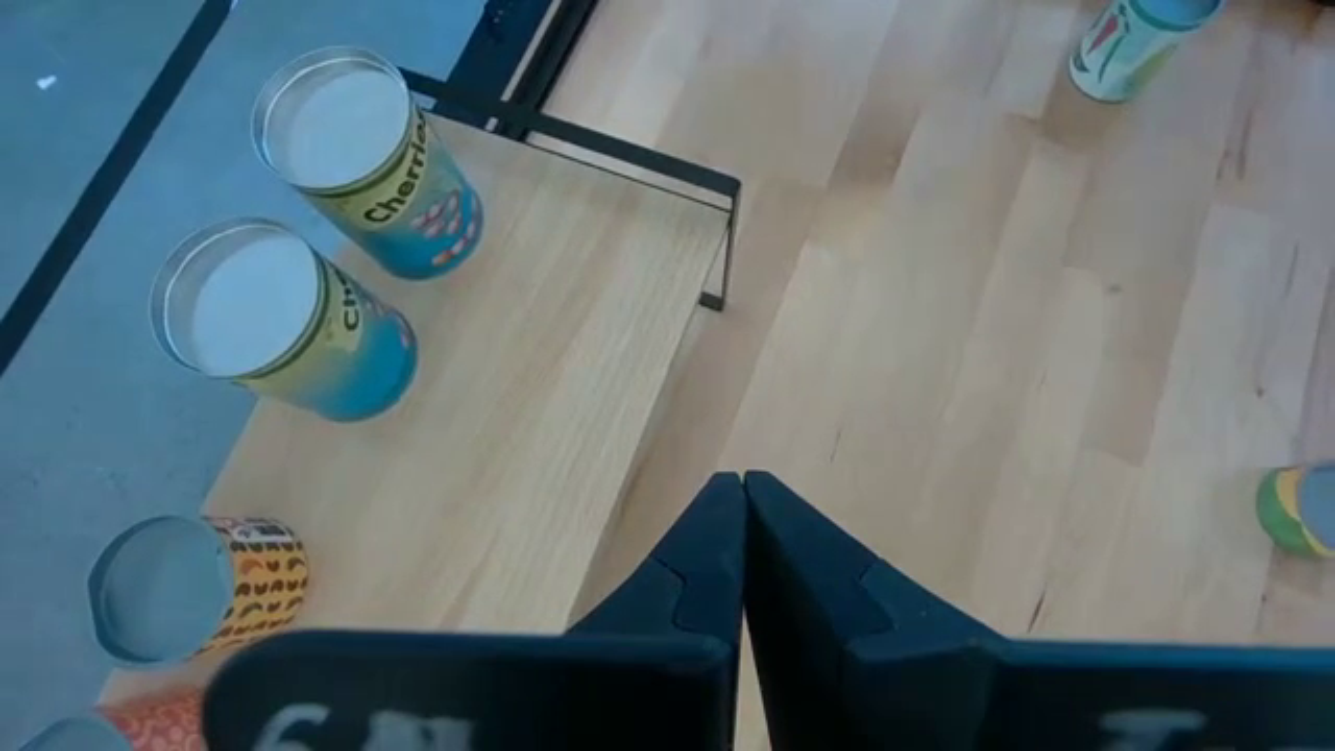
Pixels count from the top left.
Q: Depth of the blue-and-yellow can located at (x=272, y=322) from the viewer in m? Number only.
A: 0.266
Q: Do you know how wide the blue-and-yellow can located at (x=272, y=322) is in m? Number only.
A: 0.061
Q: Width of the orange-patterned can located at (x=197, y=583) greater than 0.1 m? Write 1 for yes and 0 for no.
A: 0
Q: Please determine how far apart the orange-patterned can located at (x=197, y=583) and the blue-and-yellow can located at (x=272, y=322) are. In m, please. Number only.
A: 0.117
